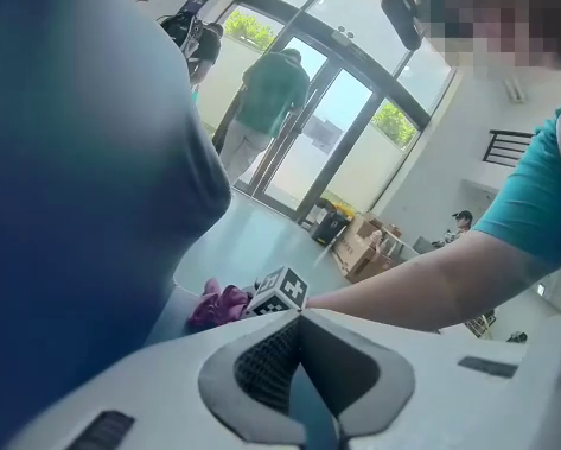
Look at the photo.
the spot at (431, 223) depth value - 251 cm
the spot at (330, 191) distance to camera - 264 cm
viewer distance to the spot at (406, 154) - 236 cm
Euclidean distance the spot at (406, 154) to the spot at (287, 175) - 196 cm
depth of the spot at (287, 175) - 254 cm
camera depth of the spot at (234, 238) - 156 cm
